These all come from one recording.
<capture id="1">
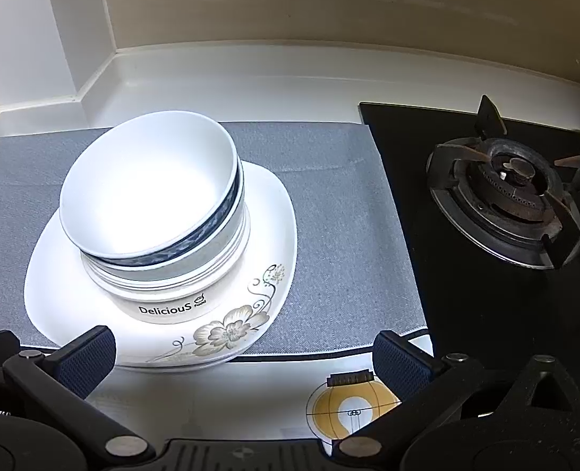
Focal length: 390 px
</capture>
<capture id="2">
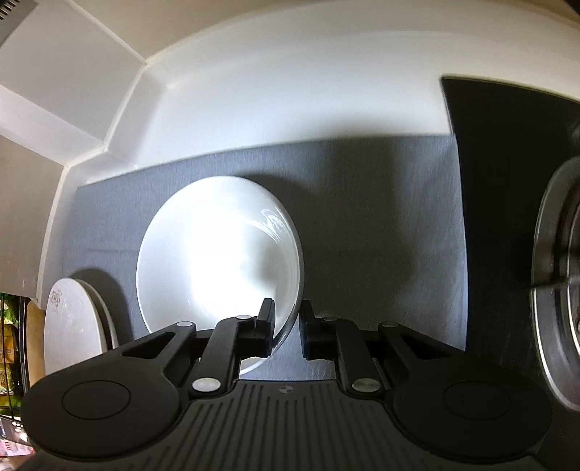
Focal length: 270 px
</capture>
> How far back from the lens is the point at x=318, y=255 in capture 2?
184 millimetres
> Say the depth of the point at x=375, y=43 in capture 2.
216 millimetres
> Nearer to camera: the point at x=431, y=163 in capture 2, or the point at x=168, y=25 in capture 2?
The point at x=431, y=163 in capture 2
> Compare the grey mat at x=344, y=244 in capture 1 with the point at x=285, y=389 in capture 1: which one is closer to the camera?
The point at x=285, y=389 in capture 1
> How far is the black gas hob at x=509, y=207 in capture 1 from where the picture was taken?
354 millimetres
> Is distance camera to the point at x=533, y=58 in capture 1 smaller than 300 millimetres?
No
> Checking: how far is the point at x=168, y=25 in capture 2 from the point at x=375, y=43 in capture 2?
250 millimetres
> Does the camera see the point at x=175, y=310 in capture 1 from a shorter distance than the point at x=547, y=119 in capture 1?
Yes
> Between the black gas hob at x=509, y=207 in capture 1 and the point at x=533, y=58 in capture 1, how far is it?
385 millimetres
